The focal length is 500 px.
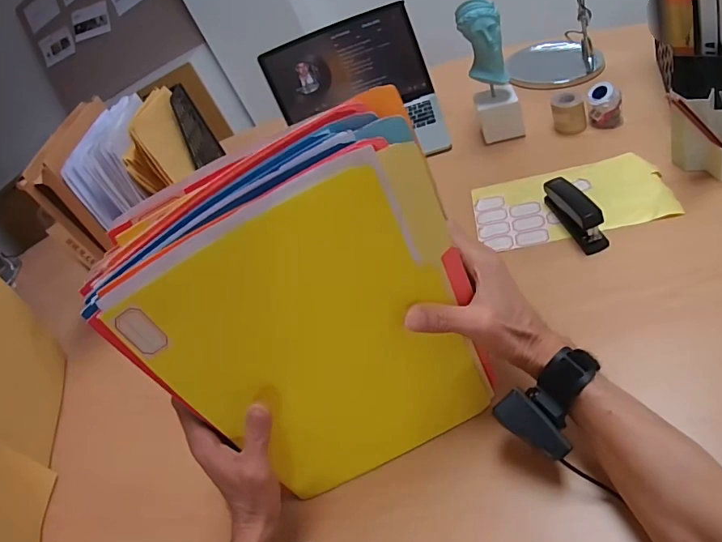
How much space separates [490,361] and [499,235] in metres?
0.21

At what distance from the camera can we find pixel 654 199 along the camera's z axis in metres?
0.56

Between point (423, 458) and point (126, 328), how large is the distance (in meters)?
0.30

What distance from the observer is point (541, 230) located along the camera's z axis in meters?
0.60

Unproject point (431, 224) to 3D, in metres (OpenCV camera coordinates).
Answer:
(0.049, -0.033, 0.348)

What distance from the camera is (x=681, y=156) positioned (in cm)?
56.4

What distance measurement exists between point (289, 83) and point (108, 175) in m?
0.41

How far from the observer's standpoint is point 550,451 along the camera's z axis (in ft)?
1.21

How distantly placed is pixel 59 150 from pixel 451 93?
0.70 metres

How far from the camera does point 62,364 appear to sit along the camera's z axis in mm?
829

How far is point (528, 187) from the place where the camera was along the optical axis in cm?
67.3

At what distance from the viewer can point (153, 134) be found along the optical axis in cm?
70.7

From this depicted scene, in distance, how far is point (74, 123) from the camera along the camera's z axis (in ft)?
2.31

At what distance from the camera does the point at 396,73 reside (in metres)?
0.91

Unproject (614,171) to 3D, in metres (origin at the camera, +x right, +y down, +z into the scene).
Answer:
(0.346, -0.147, 0.623)

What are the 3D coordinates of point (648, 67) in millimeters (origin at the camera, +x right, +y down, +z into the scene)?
(520, -403, 773)

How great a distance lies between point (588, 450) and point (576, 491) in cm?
5.9
